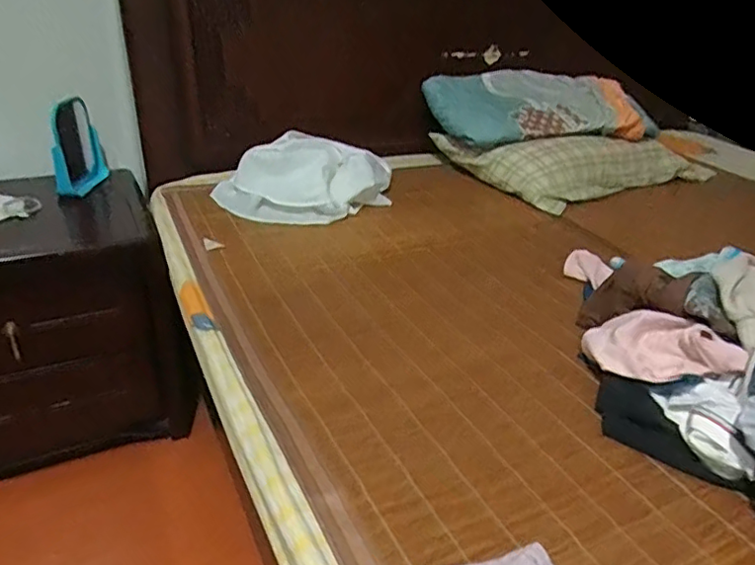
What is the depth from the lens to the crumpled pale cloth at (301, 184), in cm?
118.1
